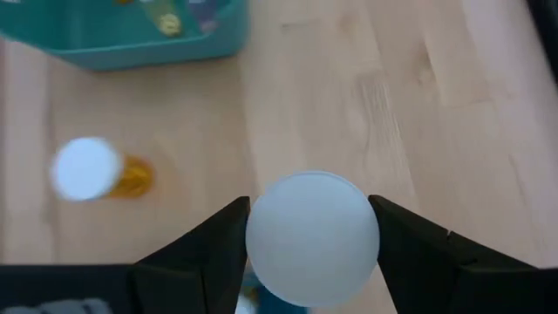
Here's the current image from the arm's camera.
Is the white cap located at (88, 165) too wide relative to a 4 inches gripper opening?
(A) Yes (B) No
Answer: B
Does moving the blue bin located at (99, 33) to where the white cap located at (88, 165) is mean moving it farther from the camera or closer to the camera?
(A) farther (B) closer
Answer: B
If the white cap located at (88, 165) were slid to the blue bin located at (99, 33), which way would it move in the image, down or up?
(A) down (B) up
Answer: B
